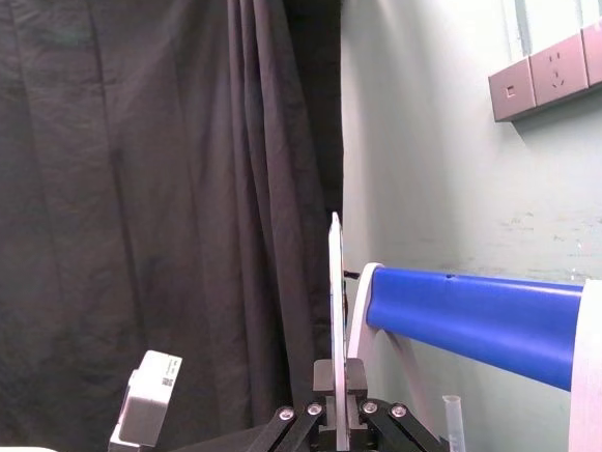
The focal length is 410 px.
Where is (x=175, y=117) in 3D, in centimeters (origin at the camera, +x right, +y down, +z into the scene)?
(-34.2, -29.6, 112.3)

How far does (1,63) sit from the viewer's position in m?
1.062

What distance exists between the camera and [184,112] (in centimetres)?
112.8

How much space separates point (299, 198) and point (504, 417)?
2.042 feet

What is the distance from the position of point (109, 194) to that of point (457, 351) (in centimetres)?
99.3

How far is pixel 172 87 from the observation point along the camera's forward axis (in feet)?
3.690

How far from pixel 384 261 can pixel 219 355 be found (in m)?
0.527

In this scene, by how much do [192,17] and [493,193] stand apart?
3.056 feet

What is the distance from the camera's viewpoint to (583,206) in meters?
0.628

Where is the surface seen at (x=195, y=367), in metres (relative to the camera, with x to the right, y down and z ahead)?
(-0.282, 0.378, 1.097)

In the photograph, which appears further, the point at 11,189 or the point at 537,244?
the point at 11,189

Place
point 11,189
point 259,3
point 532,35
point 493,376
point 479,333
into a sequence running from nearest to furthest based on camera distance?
1. point 479,333
2. point 532,35
3. point 493,376
4. point 259,3
5. point 11,189

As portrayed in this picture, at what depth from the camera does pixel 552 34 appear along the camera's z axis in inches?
25.35

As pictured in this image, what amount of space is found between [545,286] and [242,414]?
0.945 meters

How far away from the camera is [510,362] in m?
0.303

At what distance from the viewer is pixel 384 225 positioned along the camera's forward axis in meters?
1.166

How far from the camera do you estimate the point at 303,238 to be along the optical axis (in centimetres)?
89.9

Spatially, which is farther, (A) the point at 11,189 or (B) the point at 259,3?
(A) the point at 11,189

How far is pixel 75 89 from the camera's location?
1.085 m

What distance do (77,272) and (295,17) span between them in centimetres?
92.2

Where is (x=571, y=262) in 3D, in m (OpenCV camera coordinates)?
(0.447, 0.061, 0.656)

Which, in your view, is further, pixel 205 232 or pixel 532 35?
pixel 205 232

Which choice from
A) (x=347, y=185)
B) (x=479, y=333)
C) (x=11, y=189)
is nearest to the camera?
(x=479, y=333)
